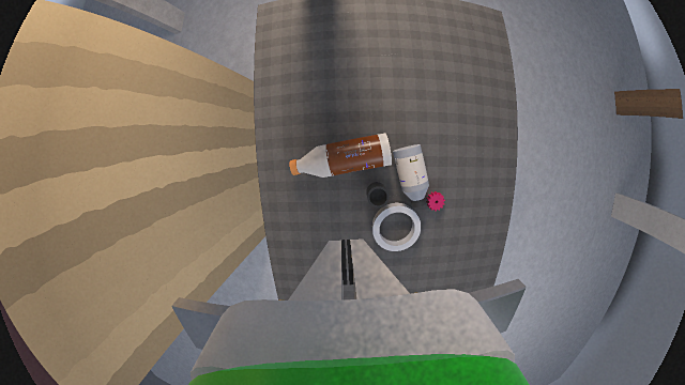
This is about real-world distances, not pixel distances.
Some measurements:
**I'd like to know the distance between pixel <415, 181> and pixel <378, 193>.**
8.7 cm

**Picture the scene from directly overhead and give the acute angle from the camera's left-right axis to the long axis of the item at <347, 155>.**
11 degrees

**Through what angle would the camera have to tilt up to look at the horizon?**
76 degrees

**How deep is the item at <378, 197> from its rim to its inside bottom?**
3.8 cm

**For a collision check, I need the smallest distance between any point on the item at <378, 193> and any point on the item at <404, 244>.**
1.5 cm

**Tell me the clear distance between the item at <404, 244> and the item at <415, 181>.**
0.7 cm

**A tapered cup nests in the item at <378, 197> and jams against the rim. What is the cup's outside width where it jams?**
3.3 cm

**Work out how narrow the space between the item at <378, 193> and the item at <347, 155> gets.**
3.3 cm

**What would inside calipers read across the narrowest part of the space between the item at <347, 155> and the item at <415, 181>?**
0.8 cm

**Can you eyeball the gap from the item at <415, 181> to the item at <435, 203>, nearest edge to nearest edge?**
1.1 cm

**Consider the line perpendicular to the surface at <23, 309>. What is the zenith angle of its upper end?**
90 degrees

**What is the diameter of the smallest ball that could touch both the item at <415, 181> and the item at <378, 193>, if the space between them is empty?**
2.9 cm

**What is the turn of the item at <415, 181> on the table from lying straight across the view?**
74 degrees

